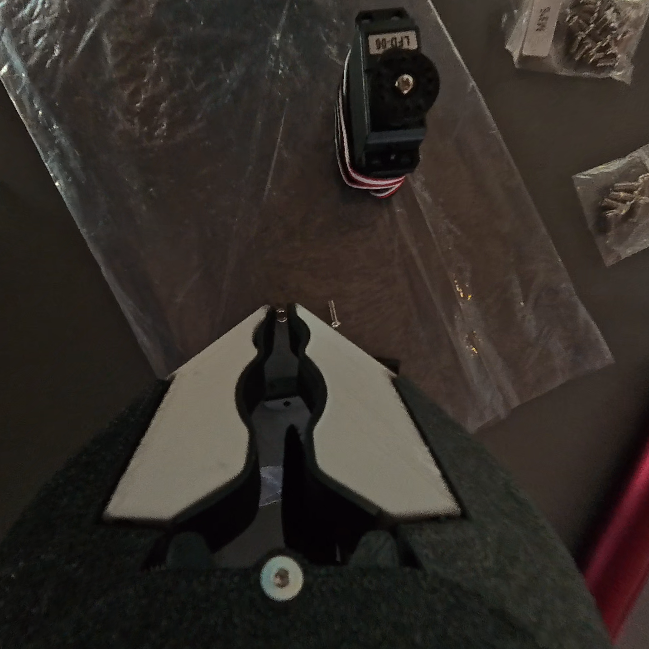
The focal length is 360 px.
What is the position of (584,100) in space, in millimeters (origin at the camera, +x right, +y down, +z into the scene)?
(107, -93, 174)

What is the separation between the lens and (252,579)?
4.8cm

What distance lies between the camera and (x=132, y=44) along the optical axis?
157 mm

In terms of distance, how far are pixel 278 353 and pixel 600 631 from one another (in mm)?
123

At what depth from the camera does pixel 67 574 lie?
0.049 metres

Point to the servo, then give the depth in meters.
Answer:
[383,98], 0.118 meters

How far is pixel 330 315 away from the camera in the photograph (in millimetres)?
159

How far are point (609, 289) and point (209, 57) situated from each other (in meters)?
0.197

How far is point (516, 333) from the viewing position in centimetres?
16.6

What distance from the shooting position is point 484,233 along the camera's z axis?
0.548 feet

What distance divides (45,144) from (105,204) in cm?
3.7

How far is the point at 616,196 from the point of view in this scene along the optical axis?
17.3 cm

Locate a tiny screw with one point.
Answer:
(281,314)

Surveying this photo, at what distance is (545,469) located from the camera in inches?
6.43

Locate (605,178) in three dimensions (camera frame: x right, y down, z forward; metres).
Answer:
(0.116, -0.060, 0.173)

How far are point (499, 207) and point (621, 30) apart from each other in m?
0.089
